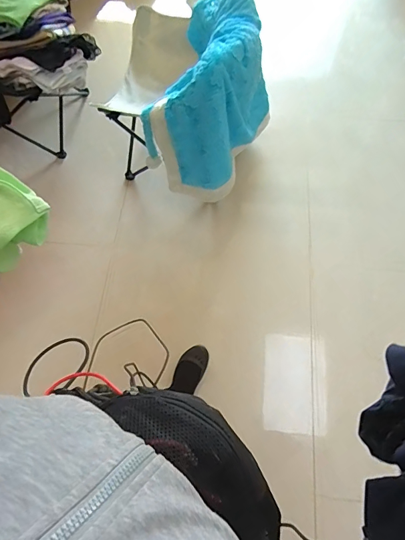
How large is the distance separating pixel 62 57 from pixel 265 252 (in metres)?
1.634

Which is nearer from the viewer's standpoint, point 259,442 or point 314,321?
point 314,321

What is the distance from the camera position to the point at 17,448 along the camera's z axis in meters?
0.214

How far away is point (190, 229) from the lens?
5.802 feet

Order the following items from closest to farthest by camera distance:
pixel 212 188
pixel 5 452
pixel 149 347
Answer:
pixel 5 452, pixel 149 347, pixel 212 188

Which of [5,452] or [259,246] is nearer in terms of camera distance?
[5,452]

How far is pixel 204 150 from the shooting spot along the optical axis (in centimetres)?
129.2

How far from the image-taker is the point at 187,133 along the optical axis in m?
1.236

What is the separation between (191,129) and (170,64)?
1.230ft

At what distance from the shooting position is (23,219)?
0.390m

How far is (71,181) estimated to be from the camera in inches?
66.37

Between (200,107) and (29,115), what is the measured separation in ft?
3.285

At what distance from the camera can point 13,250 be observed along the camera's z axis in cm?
41.6

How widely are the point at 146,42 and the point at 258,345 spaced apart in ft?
6.080

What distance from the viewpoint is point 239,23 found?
1163 mm

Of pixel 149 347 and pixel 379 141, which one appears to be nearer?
pixel 149 347

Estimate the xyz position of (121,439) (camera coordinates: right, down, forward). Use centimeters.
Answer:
(-5.4, 11.2, 26.0)

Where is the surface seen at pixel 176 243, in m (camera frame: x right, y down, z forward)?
(-0.124, -0.125, 1.800)

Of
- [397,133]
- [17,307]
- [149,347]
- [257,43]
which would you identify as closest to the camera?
[149,347]

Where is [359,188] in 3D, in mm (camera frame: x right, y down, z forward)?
(913, -474, 2223)

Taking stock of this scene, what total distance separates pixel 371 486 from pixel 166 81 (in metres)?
1.429

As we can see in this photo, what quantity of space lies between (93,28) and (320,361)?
83.47 inches

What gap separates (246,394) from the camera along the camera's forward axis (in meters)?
2.397
